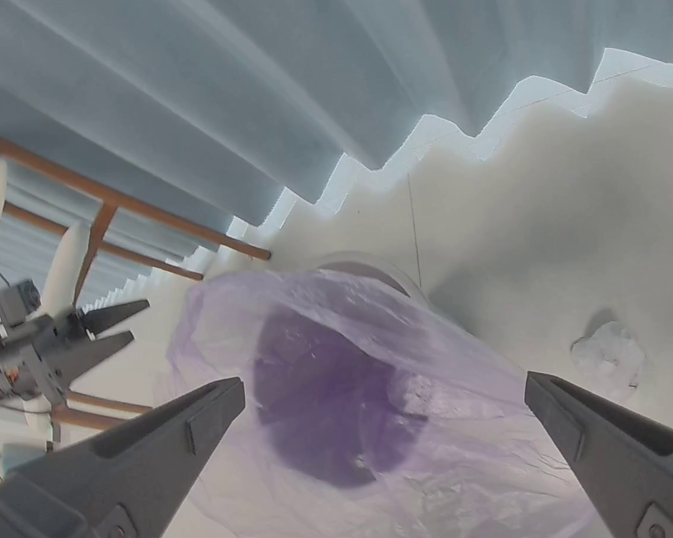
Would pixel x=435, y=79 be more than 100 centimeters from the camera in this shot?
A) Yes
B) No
B)
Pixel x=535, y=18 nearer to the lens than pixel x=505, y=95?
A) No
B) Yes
B)
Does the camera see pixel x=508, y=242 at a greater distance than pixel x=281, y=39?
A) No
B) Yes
B)
